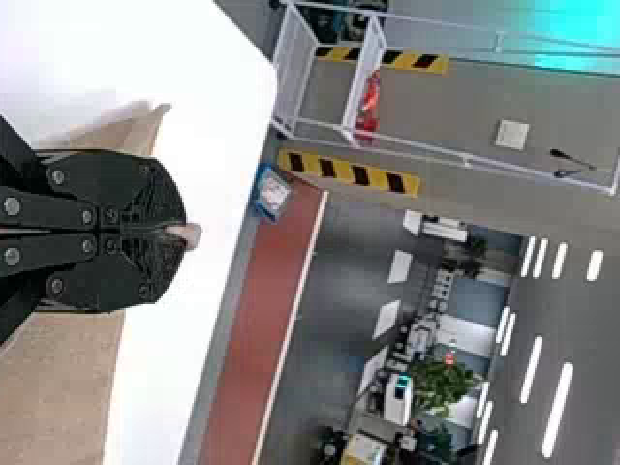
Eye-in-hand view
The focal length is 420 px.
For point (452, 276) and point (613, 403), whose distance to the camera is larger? point (452, 276)
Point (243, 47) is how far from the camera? ~0.52 m
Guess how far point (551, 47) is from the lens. ~1.88 m
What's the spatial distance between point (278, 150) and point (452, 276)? ~13.08 m
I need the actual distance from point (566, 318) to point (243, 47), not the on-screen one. ~7.15 m
